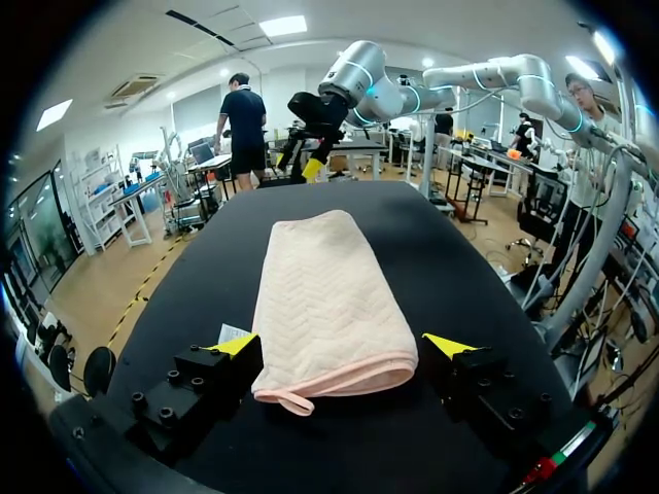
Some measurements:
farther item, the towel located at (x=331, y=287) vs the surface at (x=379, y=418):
The towel located at (x=331, y=287).
